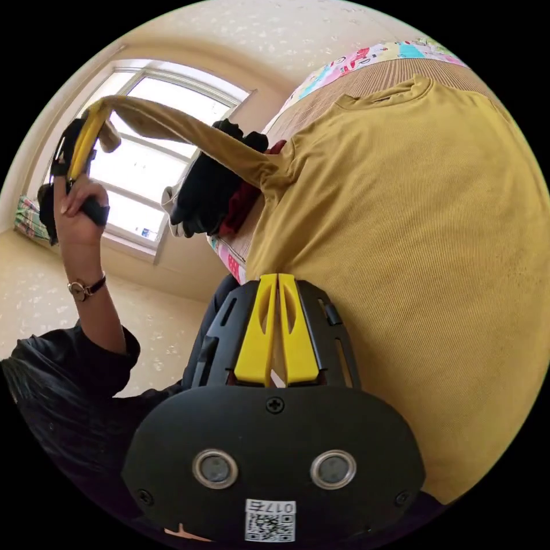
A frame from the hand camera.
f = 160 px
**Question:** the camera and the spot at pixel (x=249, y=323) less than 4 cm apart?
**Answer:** no

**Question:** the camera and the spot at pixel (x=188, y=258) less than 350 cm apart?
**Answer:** yes

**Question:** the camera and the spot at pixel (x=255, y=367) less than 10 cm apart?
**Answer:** yes

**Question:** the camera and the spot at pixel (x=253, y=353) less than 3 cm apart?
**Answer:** no

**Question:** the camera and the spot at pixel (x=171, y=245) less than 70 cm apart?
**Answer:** no

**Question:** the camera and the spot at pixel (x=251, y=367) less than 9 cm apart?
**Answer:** yes

